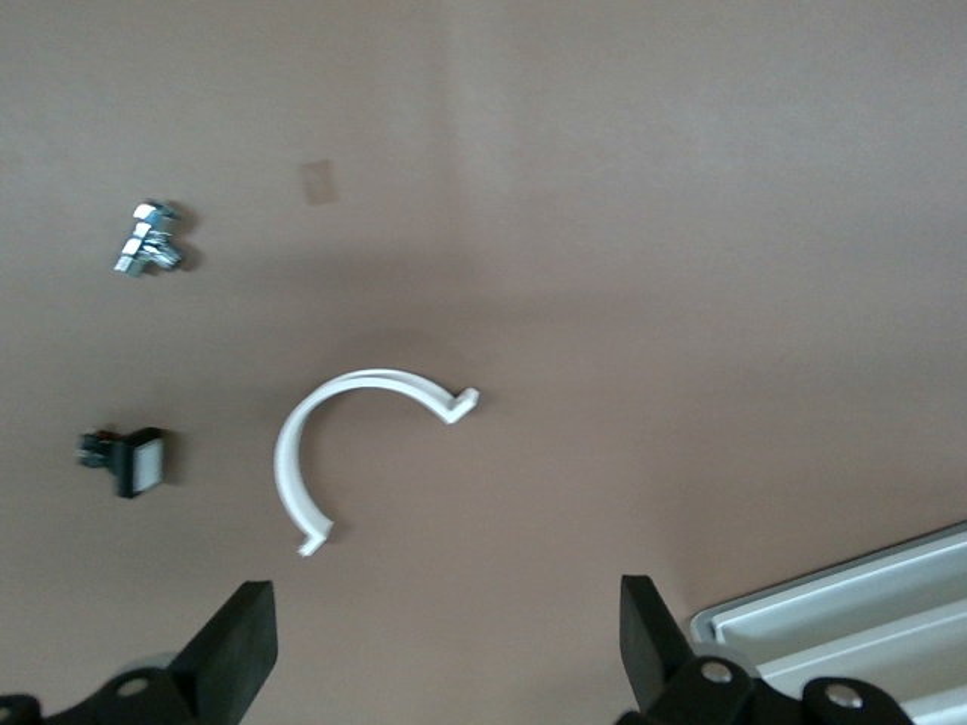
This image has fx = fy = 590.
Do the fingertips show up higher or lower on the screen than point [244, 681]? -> The fingertips are higher in the frame.
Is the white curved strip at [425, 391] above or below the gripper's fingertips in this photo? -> The white curved strip at [425, 391] appears above the gripper's fingertips in the photo.
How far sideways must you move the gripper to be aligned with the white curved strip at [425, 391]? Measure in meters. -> About 0.038 m left.
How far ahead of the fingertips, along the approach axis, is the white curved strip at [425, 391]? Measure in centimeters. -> Looks like 28.7 cm.
